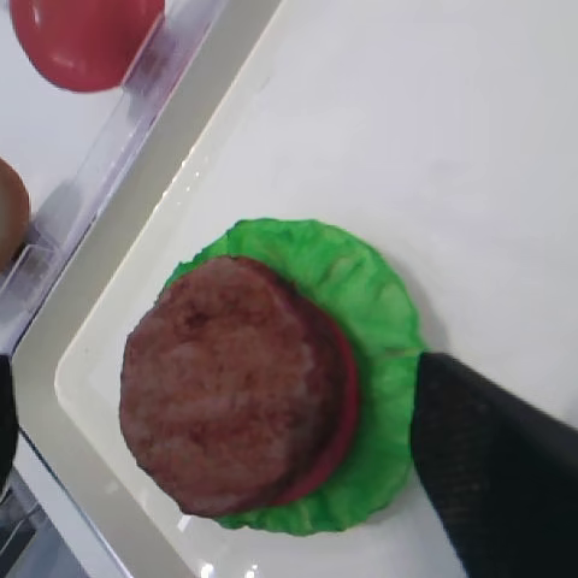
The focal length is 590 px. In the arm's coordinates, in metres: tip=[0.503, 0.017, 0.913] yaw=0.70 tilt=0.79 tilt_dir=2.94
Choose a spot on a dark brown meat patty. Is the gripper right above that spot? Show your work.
Dark brown meat patty: at (231, 376)
Where the gripper would land: (346, 394)
Gap right in the image: about -0.033 m
Gap up in the image: about 0.006 m
Image right, in the arm's axes = (cos(yaw), sin(yaw)) = (cos(0.70), sin(0.70)) = (0.765, 0.644)
Image up, in the arm's axes = (-sin(yaw), cos(yaw)) = (-0.644, 0.765)
Move = gap right * image right + gap up * image up = -0.033 * (0.765, 0.644) + 0.006 * (-0.644, 0.765) = (-0.029, -0.017) m
New position = tip + move = (0.503, 0.017) + (-0.029, -0.017) = (0.474, 0.000) m
Length of the move = sqrt((-0.029)^2 + (-0.017)^2) = 0.034 m
Lined up (within 0.02 m)? 0.034 >= 0.02, so no
